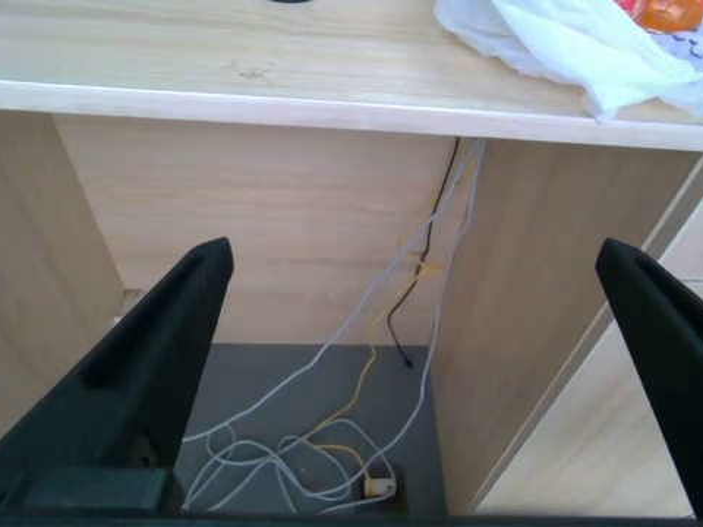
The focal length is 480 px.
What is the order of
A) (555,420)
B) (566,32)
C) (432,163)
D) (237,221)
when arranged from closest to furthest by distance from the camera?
(566,32) < (555,420) < (432,163) < (237,221)

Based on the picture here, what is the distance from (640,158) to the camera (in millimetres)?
417

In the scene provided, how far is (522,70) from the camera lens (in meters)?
0.345

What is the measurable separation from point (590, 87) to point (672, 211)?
0.173 metres

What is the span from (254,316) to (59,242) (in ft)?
1.540

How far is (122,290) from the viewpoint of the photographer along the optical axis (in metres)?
1.132

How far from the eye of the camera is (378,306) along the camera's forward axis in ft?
3.903

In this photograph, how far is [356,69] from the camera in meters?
0.337

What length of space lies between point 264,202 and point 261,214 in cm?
3.0

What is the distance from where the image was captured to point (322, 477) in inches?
42.36

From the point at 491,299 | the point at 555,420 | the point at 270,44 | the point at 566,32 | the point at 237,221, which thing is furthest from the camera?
the point at 237,221

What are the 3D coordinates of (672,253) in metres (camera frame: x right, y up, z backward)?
(0.281, 0.008, -0.403)

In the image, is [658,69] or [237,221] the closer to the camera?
[658,69]

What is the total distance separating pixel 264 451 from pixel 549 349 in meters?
0.760

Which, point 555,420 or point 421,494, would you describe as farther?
point 421,494

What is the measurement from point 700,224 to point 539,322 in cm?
26.3

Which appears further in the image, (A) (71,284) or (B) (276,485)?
(B) (276,485)

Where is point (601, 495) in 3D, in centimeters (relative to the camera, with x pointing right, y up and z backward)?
(45.1, -42.0, -83.3)

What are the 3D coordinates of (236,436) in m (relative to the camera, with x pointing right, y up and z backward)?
(-0.265, -0.405, -1.130)

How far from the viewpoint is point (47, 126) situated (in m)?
0.844

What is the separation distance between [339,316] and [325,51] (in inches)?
35.92

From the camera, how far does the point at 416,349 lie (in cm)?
128.0

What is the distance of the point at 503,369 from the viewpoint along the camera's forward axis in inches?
28.93
